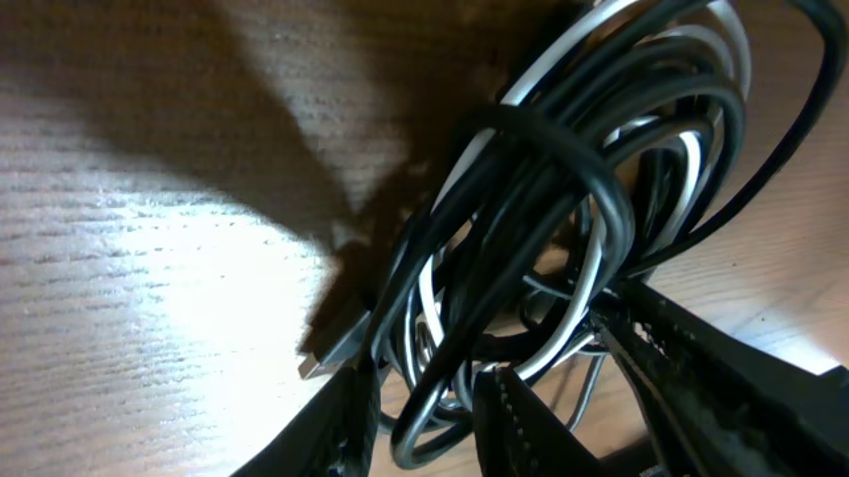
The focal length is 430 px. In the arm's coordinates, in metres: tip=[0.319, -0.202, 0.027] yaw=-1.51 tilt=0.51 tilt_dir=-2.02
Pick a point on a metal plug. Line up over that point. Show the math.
Metal plug: at (332, 347)
Going straight down, the gripper lands at: (418, 381)
Offset right in the image ≈ -0.013 m
Offset up in the image ≈ -0.018 m, ignoring height (the point only appears above the landing spot because of the viewpoint)
Image right, in the arm's axes = (cos(yaw), sin(yaw)) = (cos(-1.51), sin(-1.51)) = (0.061, -0.998)
Image up, in the arm's axes = (-sin(yaw), cos(yaw)) = (0.998, 0.061)
Move = offset right × image right + offset up × image up = -0.013 × (0.061, -0.998) + (-0.018) × (0.998, 0.061) = (-0.019, 0.012) m
New position = tip + move = (0.319, -0.202) + (-0.019, 0.012) = (0.300, -0.190) m
Distance to move = √((-0.019)² + 0.012²) = 0.022 m
Lined up to begin with (within 0.02 m)? 0.022 ≥ 0.02, so no
